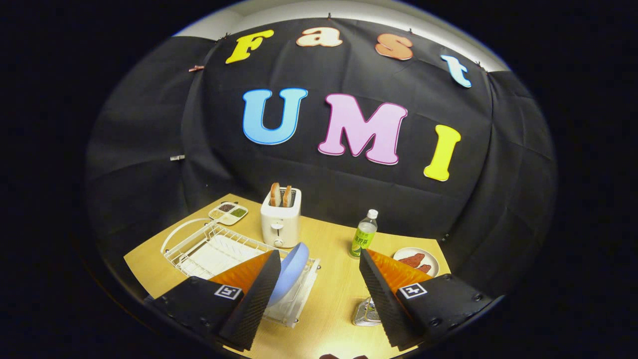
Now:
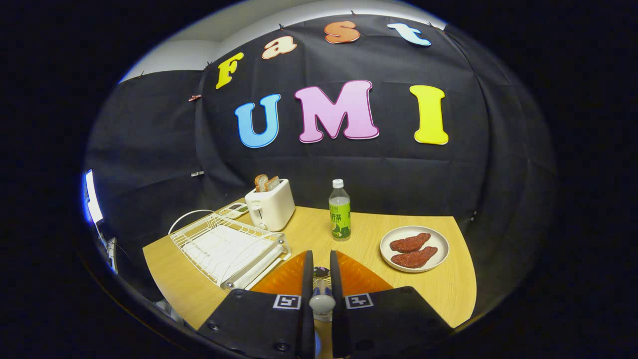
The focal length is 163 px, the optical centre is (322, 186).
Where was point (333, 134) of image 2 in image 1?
[355, 152]
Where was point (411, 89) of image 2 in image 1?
[437, 127]
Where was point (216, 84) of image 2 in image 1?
[227, 58]
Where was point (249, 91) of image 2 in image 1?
[269, 77]
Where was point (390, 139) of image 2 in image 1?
[403, 167]
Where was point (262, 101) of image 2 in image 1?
[283, 93]
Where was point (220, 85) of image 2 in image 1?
[232, 59]
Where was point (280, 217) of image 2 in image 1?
[297, 234]
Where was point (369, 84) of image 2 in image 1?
[404, 112]
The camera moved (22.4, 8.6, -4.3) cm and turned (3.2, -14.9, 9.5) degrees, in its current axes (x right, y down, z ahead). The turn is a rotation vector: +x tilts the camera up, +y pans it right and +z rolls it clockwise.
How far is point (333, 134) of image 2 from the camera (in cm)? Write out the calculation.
Same point in image 1: (355, 152)
Lens distortion: too large to triangulate
Depth by eye ≈ 64.4 cm
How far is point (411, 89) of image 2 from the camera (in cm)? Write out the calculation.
Same point in image 1: (437, 127)
Lens distortion: too large to triangulate
Depth by eye ≈ 47.5 cm
